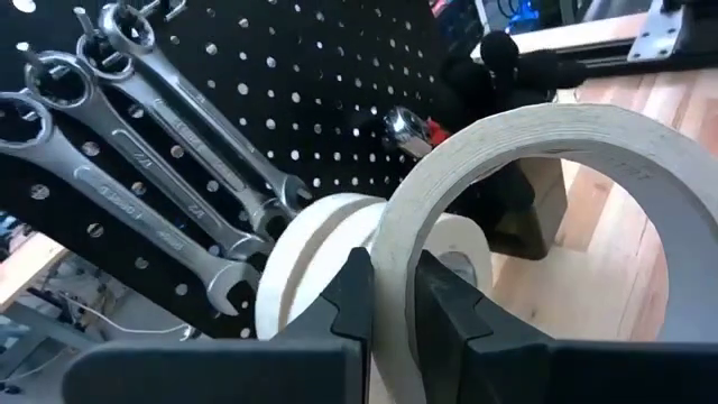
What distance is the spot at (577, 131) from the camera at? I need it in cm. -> The depth is 10 centimeters.
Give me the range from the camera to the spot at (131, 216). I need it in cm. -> It's roughly 16 centimeters from the lens.
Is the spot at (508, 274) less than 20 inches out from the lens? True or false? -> true
